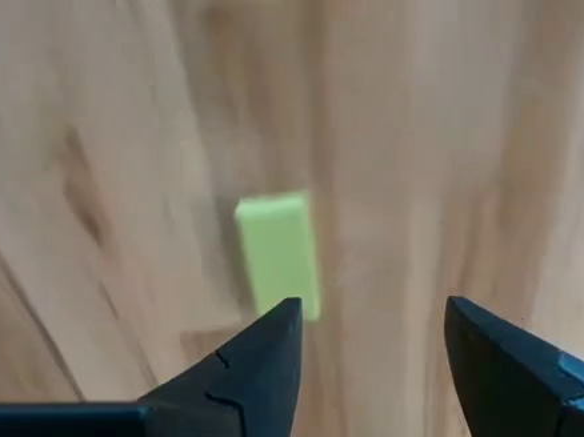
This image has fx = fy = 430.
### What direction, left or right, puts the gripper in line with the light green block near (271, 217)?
Left

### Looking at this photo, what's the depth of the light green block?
18.3 cm

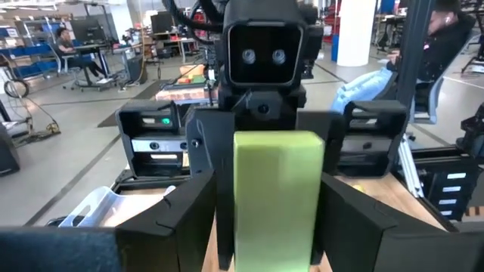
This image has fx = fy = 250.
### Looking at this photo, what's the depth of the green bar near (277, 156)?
8.0 cm

